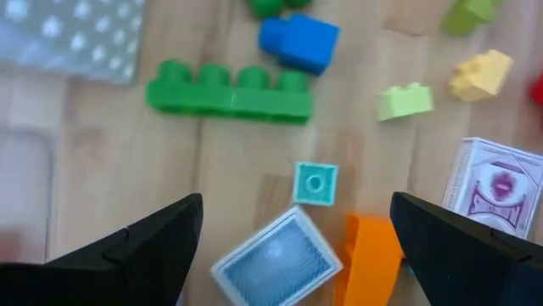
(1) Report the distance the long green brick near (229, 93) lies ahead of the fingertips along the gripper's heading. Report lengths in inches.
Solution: Approx. 4.5in.
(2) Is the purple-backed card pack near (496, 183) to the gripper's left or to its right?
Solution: Right.
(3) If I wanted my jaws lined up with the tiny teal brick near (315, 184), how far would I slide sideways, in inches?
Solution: 0.9in to the right.
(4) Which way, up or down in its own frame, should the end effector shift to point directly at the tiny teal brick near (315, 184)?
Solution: Down.
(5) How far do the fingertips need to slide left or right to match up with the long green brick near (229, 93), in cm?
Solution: 4.4cm to the left.
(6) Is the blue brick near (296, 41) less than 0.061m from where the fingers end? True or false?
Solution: False.
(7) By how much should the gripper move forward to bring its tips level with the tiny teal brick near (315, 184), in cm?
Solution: Approx. 10.3cm.
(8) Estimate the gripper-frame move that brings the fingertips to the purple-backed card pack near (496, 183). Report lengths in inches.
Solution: 6.9in to the right; 1.7in down; 4.3in forward.
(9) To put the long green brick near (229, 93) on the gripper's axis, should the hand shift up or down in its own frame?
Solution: Up.
